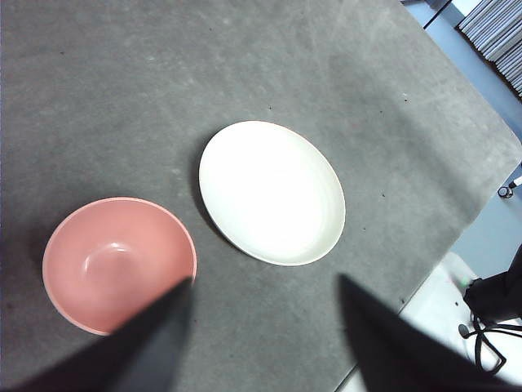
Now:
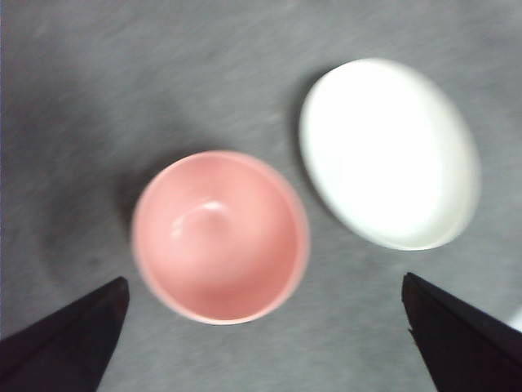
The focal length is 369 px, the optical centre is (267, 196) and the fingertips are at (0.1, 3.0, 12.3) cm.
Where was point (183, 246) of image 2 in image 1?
[92, 281]
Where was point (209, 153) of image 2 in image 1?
[111, 199]
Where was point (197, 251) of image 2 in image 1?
[106, 284]
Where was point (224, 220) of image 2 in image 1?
[129, 256]
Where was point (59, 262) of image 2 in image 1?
out of view
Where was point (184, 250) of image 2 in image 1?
[93, 284]
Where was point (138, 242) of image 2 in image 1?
[46, 279]
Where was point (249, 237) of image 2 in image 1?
[153, 268]
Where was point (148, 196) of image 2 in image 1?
[55, 237]
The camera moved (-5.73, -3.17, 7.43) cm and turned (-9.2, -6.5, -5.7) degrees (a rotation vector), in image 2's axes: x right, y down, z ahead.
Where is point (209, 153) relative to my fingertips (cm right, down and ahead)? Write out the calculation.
In image 1: (111, 199)
Lens distortion: small
With the camera's turn undone = (111, 199) rotated by (9.2, 6.5, 5.7) degrees = (160, 127)
Parallax in x = 160 - 209 = -49 px
Pixels from centre = 160 - 267 = -107 px
Depth = (focal length * move right - pixels from centre * move ahead) / parallax = (369 * (-5.73) - (-107) * 7.43) / (-49) = (-2114.37 - (-795.01)) / (-49) = -1319.36 / (-49) = 26.9 cm
Right of the camera = (x - centre x) * depth / focal length = (209 - 267) * 26.9 / 369 = -4.2 cm
Down from the camera = (y - centre y) * depth / focal length = (153 - 196) * 26.9 / 369 = -3.1 cm
From the fingertips = (right, down, depth) - fingertips = (-4.2, -3.1, 26.9) - (0.1, 3.0, 12.3) = (-4.3, -6.1, 14.6) cm
Between the fingers? no
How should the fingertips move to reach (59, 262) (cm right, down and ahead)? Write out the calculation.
In image 1: out of view, so can't triangulate
Estimated depth ~ 26.8 cm
Right of the camera = (x - centre x) * depth / focal length = (59 - 267) * 26.8 / 369 = -15.1 cm
Down from the camera = (y - centre y) * depth / focal length = (262 - 196) * 26.8 / 369 = 4.8 cm
From the fingertips = (right, down, depth) - fingertips = (-15.1, 4.8, 26.8) - (0.1, 3.0, 12.3) = (-15.2, 1.8, 14.5) cm
Between the fingers? no
